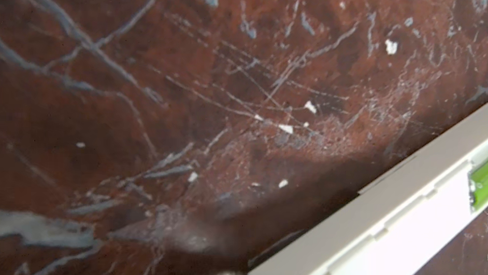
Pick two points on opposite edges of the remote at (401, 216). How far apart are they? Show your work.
True size ≈ 3.5 cm
Endpoints: (371, 183), (436, 254)
Apparent size = sqrt((436 - 371)^2 + (254 - 183)^2) = 96 px
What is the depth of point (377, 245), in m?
0.11
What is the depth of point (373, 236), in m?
0.11
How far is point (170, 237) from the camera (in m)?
0.10
